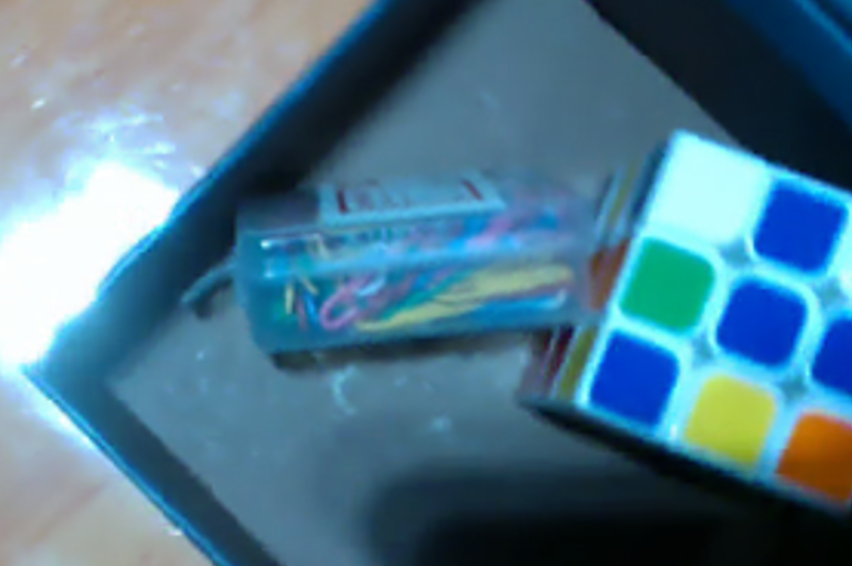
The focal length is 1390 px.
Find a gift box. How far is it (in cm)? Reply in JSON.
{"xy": [413, 512], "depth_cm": 31.9}
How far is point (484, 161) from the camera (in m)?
0.318
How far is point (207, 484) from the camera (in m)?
0.320
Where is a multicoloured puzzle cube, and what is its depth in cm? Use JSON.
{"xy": [742, 358], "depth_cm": 26.0}
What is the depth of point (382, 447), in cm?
31.9
